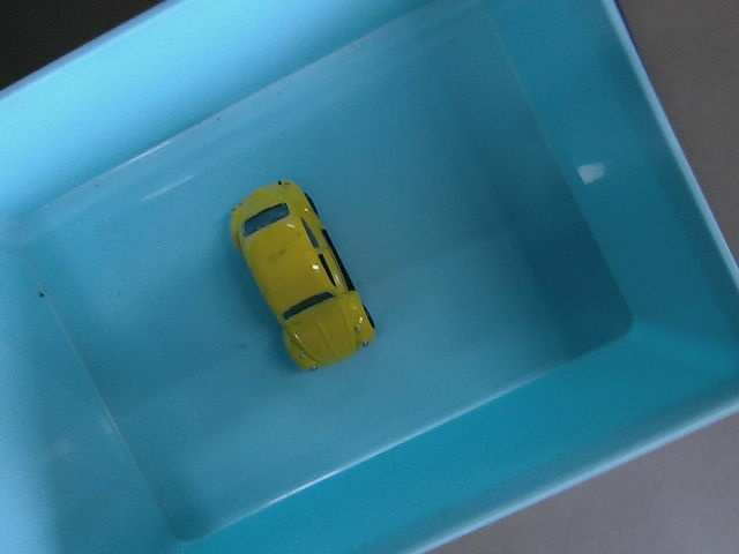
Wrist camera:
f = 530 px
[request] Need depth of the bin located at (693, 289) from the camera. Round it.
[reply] 9 in.
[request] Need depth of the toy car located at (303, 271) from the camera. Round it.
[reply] 11 in.
